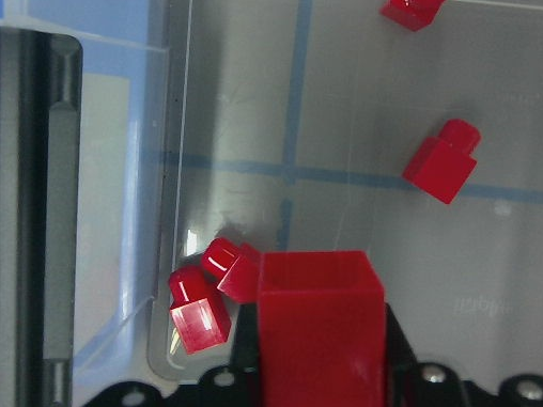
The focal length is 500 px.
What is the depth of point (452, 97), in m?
0.366
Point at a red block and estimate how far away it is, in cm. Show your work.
Position in the image: (441, 163)
Edges: (424, 190), (469, 124)
Size in pixels = sqrt((469 - 424)^2 + (190 - 124)^2) = 80 px
Real size ≈ 5.6 cm
Depth = focal length * real size / size in pixels = 500 * 5.6 / 80 = 35.0 cm
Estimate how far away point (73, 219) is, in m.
0.216
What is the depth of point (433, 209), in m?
0.377
